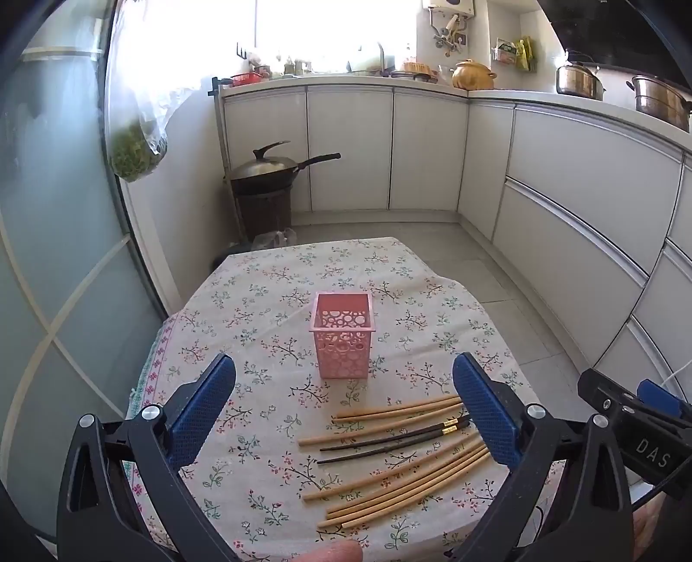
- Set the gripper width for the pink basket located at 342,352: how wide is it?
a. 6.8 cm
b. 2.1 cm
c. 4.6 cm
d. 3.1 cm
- a
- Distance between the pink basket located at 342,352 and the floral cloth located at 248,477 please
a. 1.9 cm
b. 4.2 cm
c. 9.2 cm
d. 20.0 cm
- d
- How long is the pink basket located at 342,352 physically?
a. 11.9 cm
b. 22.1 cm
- a
